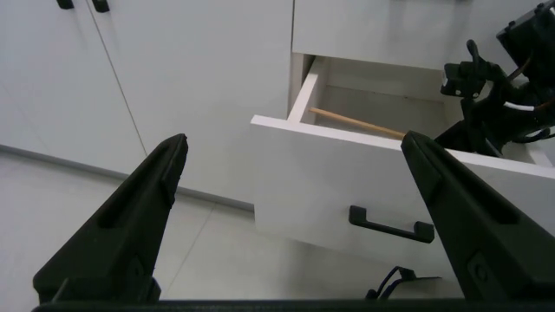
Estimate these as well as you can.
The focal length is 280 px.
Along the camera's viewing axis, pixel 493,76 is 335 millimeters out.
Along the camera's viewing axis, pixel 232,94 is 557 millimeters out.
Along the camera's viewing axis, the drawer at 381,195 is 349 millimeters out.
Along the camera's viewing axis, pixel 43,25 is 572 millimeters out.
Along the camera's viewing axis, pixel 210,113 is 598 millimeters out.
Along the camera's viewing axis, pixel 457,130 is 386 millimeters out.
Looking through the camera, pixel 536,68 is about 306 millimeters away.
